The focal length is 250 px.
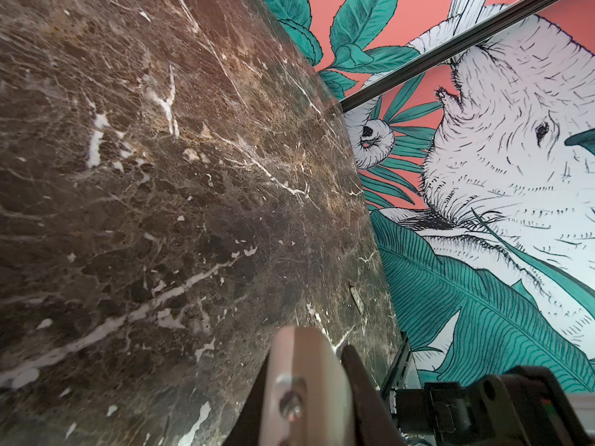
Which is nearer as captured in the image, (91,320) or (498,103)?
(91,320)

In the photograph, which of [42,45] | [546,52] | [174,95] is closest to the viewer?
[42,45]

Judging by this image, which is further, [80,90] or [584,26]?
[584,26]

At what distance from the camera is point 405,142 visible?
30.43 inches

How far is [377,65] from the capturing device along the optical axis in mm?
743

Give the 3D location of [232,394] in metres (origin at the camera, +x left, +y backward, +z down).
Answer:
(0.050, -0.203, 0.125)

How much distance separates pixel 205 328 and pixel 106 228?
0.306 ft

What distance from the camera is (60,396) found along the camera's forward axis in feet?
0.415

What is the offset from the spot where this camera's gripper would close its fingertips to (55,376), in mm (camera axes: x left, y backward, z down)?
(118, -31, 20)

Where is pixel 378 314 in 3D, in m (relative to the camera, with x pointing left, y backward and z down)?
(-0.186, -0.565, 0.194)

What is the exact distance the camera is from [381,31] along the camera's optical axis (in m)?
0.638

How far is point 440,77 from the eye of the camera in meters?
0.733

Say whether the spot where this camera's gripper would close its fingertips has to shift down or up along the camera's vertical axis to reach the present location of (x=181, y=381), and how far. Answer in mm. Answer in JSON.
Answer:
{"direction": "down", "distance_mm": 50}

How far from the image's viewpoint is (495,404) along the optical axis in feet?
0.374

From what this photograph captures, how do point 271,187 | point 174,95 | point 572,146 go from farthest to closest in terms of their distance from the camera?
point 572,146
point 271,187
point 174,95

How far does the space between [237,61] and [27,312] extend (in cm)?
32.6

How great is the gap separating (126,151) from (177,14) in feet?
0.576

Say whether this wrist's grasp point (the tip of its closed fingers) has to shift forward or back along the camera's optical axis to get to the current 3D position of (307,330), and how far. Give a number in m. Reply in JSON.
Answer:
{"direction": "back", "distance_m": 0.029}

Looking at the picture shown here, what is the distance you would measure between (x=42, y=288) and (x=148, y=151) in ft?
0.342

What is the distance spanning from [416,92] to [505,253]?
0.513 metres

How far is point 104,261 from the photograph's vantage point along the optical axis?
6.07 inches

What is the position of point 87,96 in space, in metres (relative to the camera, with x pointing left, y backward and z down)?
(0.136, -0.169, -0.077)

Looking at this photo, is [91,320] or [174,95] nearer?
[91,320]

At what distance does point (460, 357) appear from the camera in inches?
26.06

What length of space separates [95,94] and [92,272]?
111 millimetres

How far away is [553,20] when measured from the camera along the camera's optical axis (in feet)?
1.959

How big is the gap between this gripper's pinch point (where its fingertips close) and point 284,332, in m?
0.037
